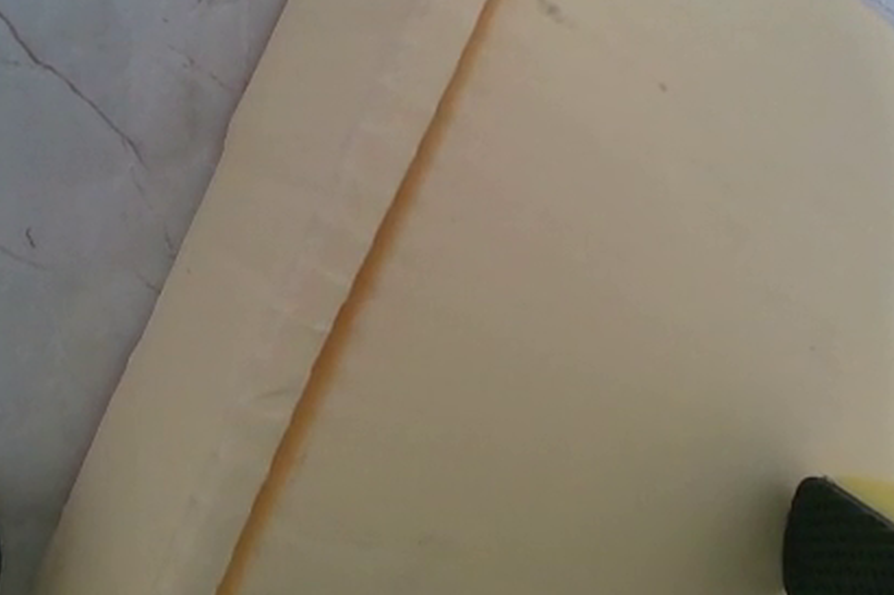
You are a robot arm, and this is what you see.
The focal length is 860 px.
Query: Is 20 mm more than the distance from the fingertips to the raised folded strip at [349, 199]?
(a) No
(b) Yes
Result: a
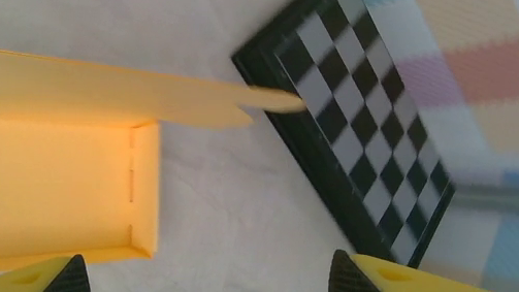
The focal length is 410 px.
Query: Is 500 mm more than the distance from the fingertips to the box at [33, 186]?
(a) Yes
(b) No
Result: a
